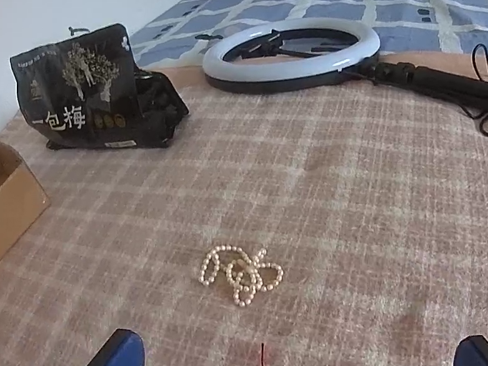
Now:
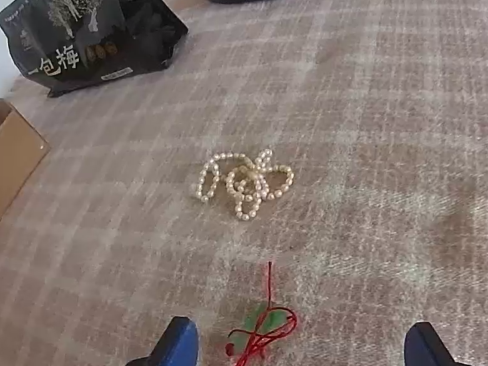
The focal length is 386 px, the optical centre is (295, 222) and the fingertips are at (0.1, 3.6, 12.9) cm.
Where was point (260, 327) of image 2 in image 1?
out of view
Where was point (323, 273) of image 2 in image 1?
[305, 355]
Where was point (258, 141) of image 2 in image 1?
[254, 238]
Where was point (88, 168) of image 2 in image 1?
[93, 233]
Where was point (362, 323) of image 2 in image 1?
out of view
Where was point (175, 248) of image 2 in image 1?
[180, 323]
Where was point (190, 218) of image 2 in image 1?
[193, 298]
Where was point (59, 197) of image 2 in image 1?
[64, 255]
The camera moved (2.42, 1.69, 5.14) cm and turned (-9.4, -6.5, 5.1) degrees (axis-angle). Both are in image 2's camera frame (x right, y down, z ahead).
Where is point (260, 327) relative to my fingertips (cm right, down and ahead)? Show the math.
Same point in image 1: out of view, so can't triangulate
Depth by eye ≈ 16.8 cm
Right of the camera ≈ -1.6 cm
Down from the camera ≈ 4.7 cm
From the fingertips = (right, down, depth) - fingertips = (-1.6, 4.7, 16.8) - (0.1, 3.6, 12.9) = (-1.7, 1.1, 3.9) cm
Between the fingers? no
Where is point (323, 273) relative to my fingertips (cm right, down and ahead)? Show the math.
Same point in image 1: (305, 355)
Lens distortion: small
Without the rotation = (305, 355) rotated by (9.4, 6.5, -5.1) degrees = (357, 285)
Disparity in x = 357 - 323 = 34 px
Pixels from centre = 357 - 295 = 62 px
Depth = (focal length · move right - pixels from centre · move ahead) / disparity = (386 · 2.42 - 62 · 5.14) / 34 = (934.12 - 318.68) / 34 = 615.44 / 34 = 18.1 cm
Right of the camera = (x - centre x) · depth / focal length = (323 - 295) · 18.1 / 386 = 1.3 cm
Down from the camera = (y - centre y) · depth / focal length = (273 - 222) · 18.1 / 386 = 2.4 cm
From the fingertips = (right, down, depth) - fingertips = (1.3, 2.4, 18.1) - (0.1, 3.6, 12.9) = (1.2, -1.2, 5.2) cm
Between the fingers? no
